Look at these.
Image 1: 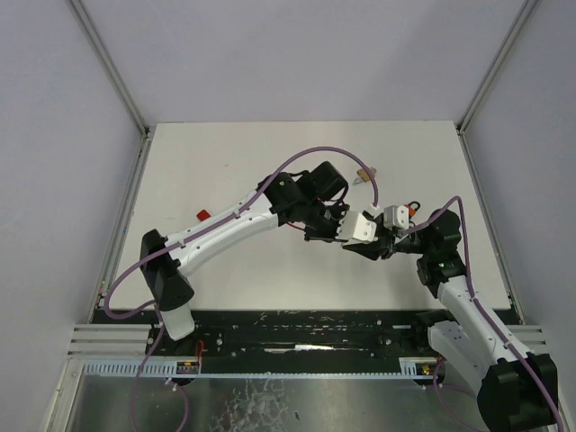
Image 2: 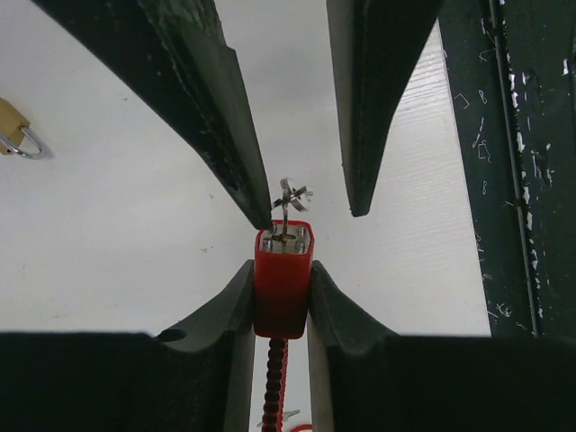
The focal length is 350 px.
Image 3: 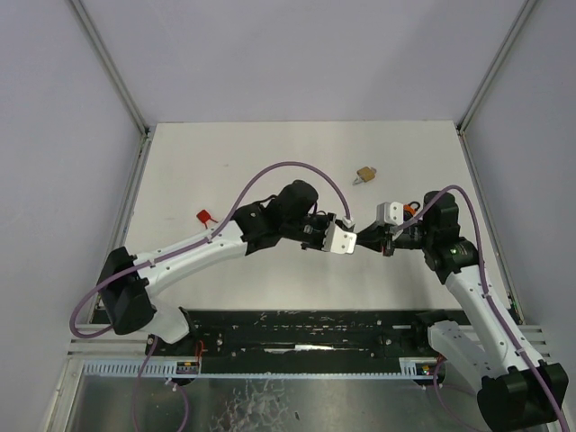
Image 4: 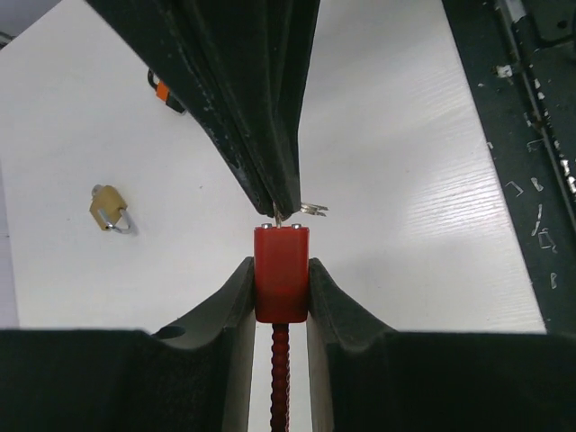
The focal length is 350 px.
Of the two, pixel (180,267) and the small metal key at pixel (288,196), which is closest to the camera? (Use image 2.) small metal key at pixel (288,196)
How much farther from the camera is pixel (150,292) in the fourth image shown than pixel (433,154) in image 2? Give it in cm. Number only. 13.6
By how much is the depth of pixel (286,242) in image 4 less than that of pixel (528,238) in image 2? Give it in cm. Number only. 19.6
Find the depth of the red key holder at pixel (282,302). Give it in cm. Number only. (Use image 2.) 11.2
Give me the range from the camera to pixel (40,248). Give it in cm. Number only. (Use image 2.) 42.6
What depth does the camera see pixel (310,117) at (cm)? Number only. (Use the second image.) 31.7
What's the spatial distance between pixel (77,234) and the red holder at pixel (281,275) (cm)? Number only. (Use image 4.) 49.9
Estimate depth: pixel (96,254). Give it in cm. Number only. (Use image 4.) 48.7
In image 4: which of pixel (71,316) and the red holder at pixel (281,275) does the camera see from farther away pixel (71,316)
